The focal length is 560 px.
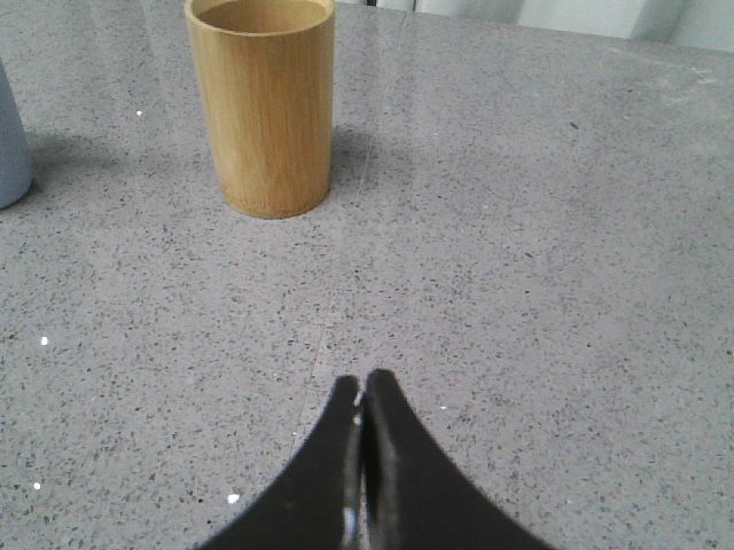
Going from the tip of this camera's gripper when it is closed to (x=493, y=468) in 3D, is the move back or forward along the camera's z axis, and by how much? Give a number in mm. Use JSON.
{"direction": "forward", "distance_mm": 159}

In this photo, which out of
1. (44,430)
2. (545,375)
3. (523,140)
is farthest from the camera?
(523,140)

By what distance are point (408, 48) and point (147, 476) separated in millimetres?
462

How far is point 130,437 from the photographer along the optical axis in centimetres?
27.4

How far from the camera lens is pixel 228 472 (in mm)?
266

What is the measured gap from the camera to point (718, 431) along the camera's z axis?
29.6cm

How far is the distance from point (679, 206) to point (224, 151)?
33.0 cm

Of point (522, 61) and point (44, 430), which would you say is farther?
point (522, 61)

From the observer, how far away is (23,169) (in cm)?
37.5

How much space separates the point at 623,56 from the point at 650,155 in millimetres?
175

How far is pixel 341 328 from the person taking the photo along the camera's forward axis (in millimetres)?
326

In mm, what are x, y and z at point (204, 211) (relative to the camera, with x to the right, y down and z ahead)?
(-108, -34, 385)

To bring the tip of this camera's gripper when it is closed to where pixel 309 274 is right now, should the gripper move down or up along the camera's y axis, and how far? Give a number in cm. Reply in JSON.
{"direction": "up", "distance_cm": 2.4}

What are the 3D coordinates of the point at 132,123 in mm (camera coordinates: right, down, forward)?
(-183, -110, 452)

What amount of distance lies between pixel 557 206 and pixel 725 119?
22.7 centimetres

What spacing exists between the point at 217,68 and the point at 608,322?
10.45 inches

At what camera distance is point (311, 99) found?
312 millimetres

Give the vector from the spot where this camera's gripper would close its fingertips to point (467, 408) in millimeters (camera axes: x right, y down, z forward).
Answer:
(51, 45, 180)

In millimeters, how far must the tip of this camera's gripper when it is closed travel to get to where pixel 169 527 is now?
179

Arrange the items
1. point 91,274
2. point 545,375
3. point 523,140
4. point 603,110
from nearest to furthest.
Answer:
point 545,375 < point 91,274 < point 523,140 < point 603,110

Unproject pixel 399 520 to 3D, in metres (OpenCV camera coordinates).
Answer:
(0.004, 0.030, 0.066)

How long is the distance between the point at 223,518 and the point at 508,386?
0.518 feet

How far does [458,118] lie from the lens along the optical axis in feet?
1.606

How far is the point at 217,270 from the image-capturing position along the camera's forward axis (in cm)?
34.9

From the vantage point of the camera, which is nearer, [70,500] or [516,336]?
[70,500]

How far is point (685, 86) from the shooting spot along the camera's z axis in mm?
551
